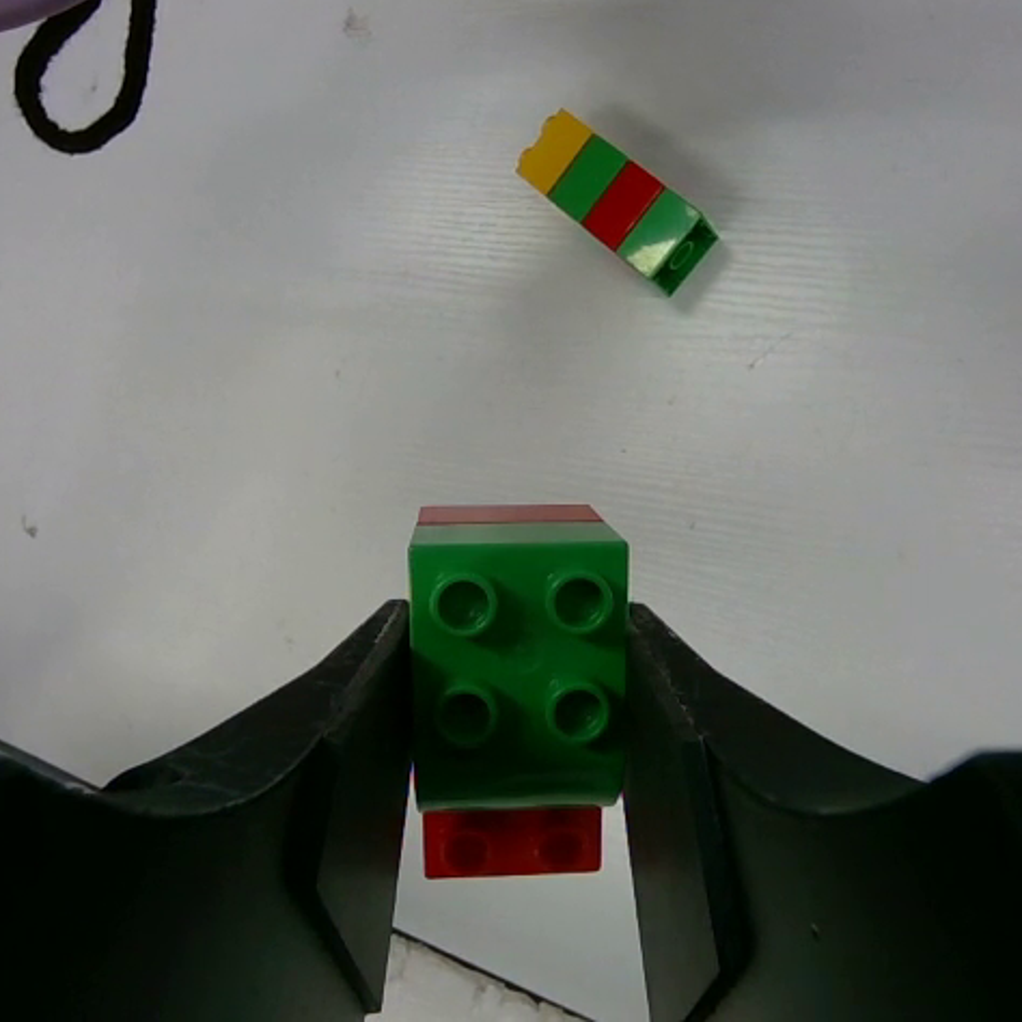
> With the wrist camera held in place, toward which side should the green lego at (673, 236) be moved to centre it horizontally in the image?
left
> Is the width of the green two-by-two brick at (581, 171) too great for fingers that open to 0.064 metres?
No
